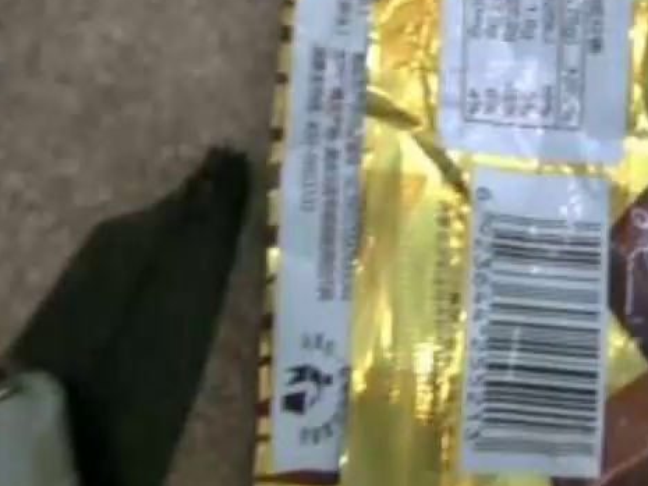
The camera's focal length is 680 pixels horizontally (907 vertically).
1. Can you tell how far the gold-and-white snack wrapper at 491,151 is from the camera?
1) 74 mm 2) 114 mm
2)
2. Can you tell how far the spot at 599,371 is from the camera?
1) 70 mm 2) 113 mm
2)
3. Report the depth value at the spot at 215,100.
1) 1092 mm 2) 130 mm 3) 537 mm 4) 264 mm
2)
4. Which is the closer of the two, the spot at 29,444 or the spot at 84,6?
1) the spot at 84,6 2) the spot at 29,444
2)
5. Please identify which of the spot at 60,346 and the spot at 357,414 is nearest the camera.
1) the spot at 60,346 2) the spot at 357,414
1)
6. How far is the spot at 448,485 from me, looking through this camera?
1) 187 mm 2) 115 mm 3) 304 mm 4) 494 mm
2)
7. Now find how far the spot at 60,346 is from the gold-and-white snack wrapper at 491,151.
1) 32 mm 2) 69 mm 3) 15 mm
2)
